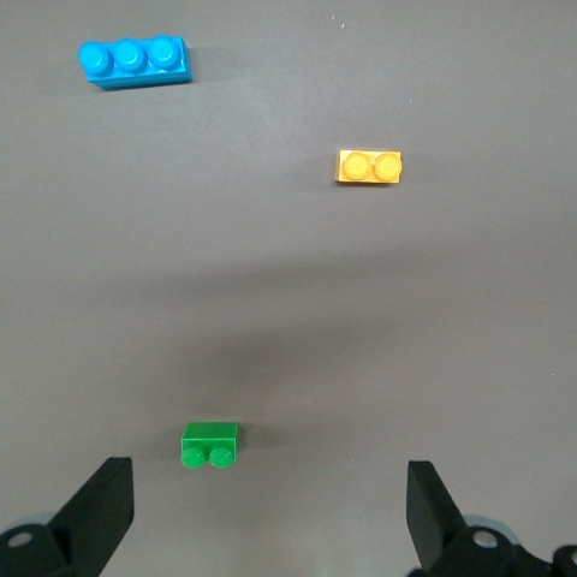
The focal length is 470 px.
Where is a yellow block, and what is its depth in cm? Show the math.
Location: (379, 167)
Opposite edges: (337, 165), (401, 168)
Size in pixels = sqrt((401 - 337)**2 + (168 - 165)**2) = 64 px
Physical size ~ 6.3 cm
Distance from the camera = focal length * physical size / size in pixels = 470 * 6.3 / 64 = 46.3 cm
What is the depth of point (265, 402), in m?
0.567
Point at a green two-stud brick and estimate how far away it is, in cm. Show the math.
Location: (206, 441)
Opposite edges: (182, 445), (237, 445)
Size in pixels = 237 - 182 = 55 px
Physical size ~ 6.4 cm
Distance from the camera = focal length * physical size / size in pixels = 470 * 6.4 / 55 = 54.7 cm
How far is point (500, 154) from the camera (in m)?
0.513
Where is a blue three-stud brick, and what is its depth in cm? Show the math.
Location: (128, 63)
Opposite edges: (81, 66), (188, 57)
Size in pixels = sqrt((188 - 81)**2 + (66 - 57)**2) = 107 px
Physical size ~ 9.4 cm
Distance from the camera = focal length * physical size / size in pixels = 470 * 9.4 / 107 = 41.3 cm
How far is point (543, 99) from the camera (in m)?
0.502
